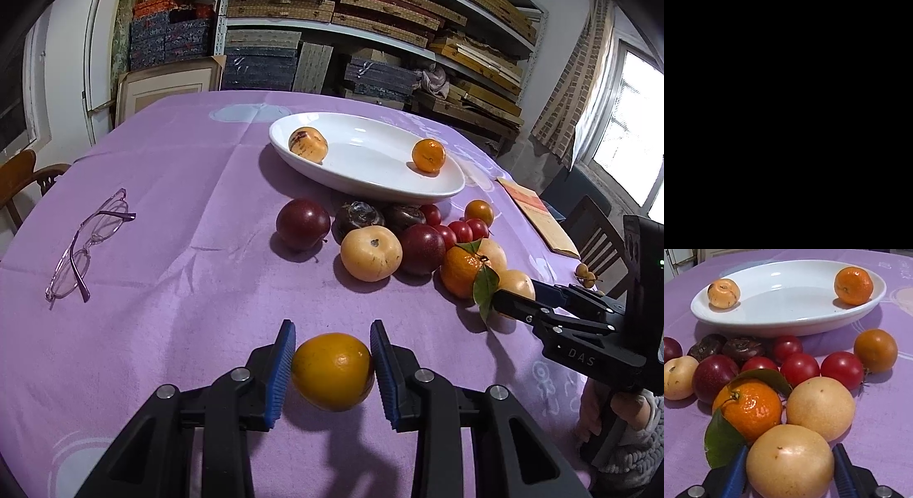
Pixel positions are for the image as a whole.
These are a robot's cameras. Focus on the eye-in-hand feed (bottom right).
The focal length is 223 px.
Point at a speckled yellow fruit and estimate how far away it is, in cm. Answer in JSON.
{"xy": [725, 293], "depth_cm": 27.3}
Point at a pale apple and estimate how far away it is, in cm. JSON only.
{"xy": [677, 377], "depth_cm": 17.2}
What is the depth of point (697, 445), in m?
0.157
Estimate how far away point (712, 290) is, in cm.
27.1
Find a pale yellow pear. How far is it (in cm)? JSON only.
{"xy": [790, 466], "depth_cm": 10.0}
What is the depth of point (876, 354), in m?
0.166
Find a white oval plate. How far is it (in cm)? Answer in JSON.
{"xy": [756, 325], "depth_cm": 18.4}
